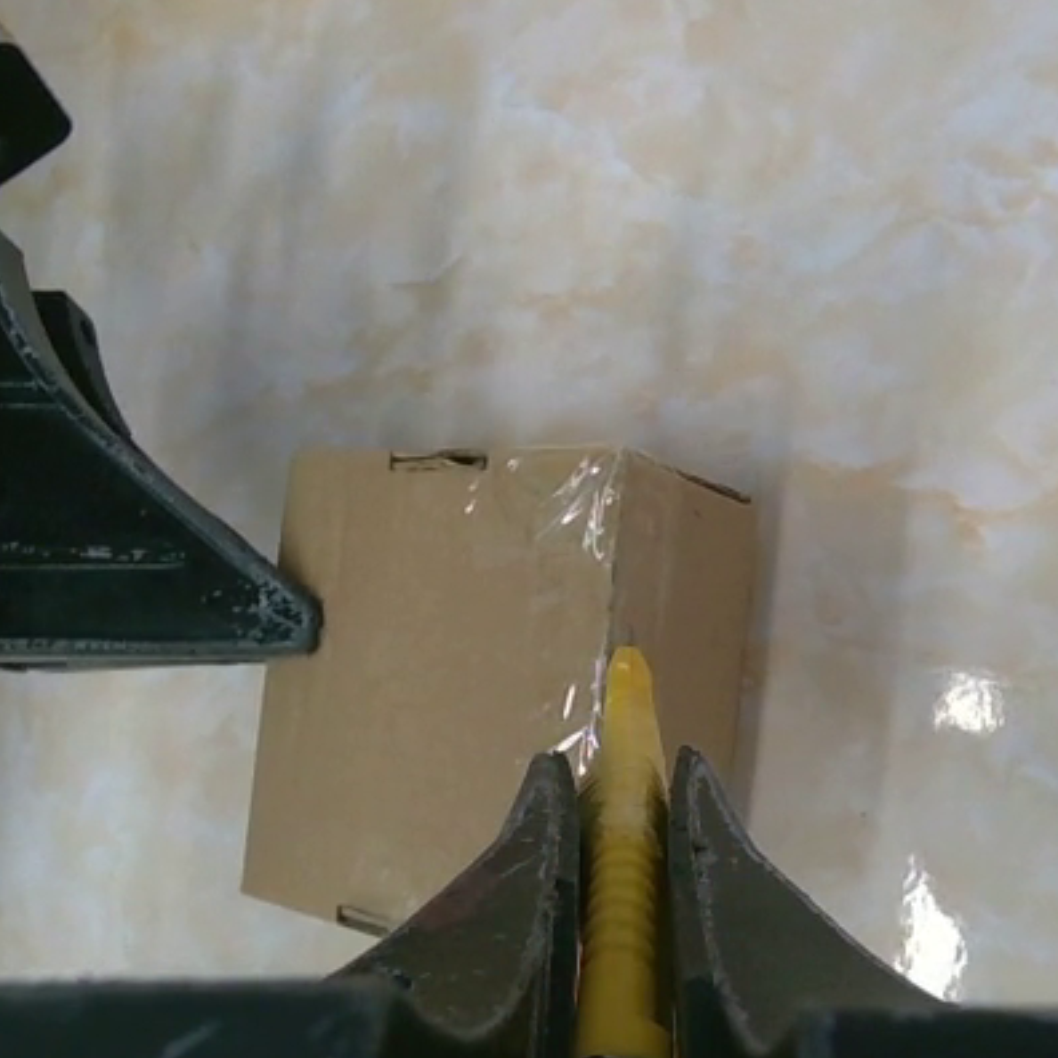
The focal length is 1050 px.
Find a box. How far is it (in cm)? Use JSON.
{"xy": [479, 581], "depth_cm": 23.2}
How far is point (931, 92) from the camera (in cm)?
26.1
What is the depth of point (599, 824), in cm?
11.8
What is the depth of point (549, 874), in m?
0.099
